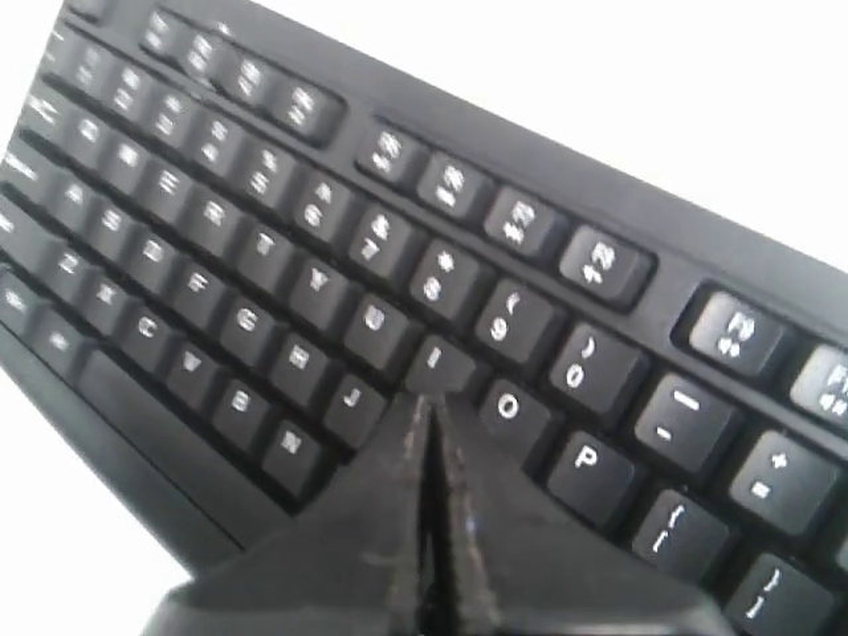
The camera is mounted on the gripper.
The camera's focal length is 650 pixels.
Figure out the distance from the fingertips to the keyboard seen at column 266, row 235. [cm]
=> Roughly 8 centimetres
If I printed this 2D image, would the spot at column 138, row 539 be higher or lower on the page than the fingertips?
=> Lower
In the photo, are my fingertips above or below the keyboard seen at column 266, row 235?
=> Below
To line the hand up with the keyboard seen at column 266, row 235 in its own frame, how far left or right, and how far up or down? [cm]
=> 4 centimetres left / 3 centimetres up
